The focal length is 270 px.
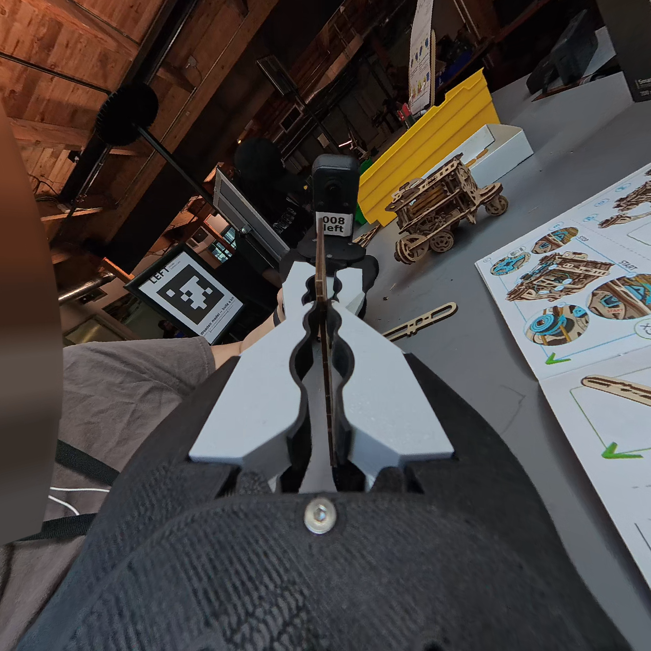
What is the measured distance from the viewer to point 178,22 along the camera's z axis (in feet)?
9.279

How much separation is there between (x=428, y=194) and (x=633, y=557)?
324 millimetres

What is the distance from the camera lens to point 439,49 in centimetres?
359.3

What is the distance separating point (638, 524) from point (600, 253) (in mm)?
153

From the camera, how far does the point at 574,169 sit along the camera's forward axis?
0.859 ft

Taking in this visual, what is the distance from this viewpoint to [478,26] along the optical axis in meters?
3.585

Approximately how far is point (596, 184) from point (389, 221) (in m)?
0.398

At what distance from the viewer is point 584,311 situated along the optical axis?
15.1 centimetres

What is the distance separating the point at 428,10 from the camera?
0.927 metres

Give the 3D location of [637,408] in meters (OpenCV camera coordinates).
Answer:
(0.124, 0.033, 0.108)

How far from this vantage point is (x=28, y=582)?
0.694 ft

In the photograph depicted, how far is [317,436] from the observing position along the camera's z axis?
0.847ft

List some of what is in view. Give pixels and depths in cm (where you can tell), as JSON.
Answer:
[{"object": "built wooden cart", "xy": [444, 211], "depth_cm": 31.4}, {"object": "white box", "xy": [507, 144], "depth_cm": 34.2}, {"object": "thin wooden board", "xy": [326, 370]}, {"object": "flat wooden strip", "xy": [421, 322], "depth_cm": 26.7}, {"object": "yellow bin", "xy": [433, 141], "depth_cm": 51.2}]

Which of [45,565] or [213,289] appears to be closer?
[45,565]

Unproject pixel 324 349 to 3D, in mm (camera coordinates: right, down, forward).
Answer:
(-1, 13, 149)

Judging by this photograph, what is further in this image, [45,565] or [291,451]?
[45,565]

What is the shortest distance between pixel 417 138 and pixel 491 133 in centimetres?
12.3

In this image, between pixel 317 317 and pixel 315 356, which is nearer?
pixel 317 317
